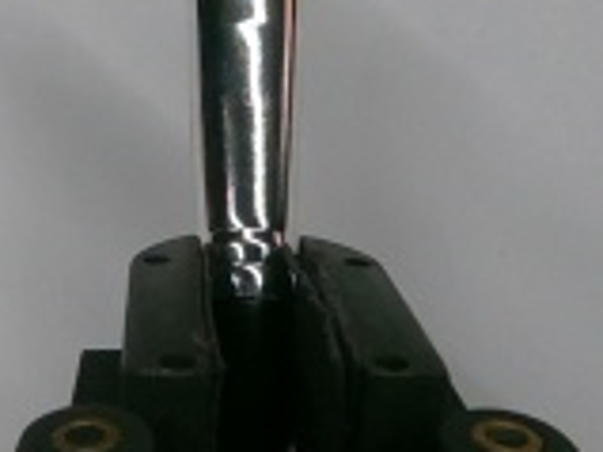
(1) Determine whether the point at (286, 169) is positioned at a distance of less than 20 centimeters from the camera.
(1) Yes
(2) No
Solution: (1)
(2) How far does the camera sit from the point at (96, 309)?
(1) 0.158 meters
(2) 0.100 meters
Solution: (1)
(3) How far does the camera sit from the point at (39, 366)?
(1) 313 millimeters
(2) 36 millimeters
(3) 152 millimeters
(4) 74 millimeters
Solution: (3)
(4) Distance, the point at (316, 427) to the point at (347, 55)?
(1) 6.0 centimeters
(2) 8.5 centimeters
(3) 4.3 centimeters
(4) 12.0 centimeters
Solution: (4)
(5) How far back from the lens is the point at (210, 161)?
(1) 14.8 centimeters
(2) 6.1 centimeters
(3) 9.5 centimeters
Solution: (3)
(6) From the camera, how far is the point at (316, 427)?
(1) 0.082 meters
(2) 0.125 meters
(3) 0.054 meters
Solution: (1)
